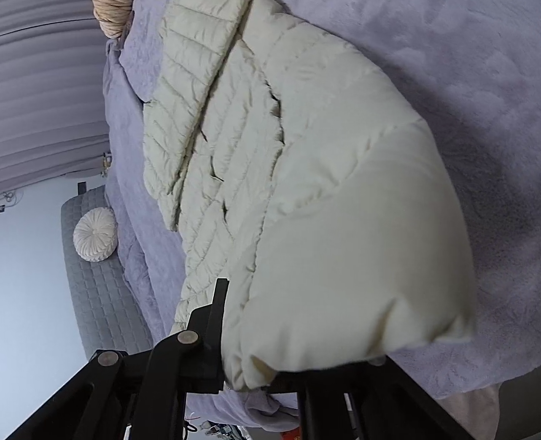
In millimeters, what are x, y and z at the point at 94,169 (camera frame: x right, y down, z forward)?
(-1790, -530, 2229)

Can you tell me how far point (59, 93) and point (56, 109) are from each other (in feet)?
0.52

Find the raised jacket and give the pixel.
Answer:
(339,204)

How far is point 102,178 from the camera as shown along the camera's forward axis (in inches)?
88.06

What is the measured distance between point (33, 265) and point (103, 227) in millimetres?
857

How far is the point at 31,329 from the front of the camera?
3.863 ft

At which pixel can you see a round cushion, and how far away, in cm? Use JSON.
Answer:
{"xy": [94, 233], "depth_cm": 144.5}

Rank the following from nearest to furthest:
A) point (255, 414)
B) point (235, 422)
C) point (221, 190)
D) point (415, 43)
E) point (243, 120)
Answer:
point (415, 43) < point (243, 120) < point (221, 190) < point (255, 414) < point (235, 422)

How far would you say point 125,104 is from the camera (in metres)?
0.73

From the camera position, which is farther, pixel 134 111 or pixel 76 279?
pixel 76 279

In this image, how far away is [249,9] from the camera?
19.7cm

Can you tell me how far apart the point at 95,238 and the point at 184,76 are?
5.069ft

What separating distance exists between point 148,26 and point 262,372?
0.79 m

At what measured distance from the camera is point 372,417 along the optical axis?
0.05m

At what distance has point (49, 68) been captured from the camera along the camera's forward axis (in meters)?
1.13

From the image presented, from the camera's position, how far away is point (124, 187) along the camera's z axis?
99.4 centimetres

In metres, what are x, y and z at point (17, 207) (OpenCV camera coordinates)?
(-2.364, -0.131, 1.603)

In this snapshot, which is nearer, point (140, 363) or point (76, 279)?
point (140, 363)

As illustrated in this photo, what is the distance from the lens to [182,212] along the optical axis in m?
0.40
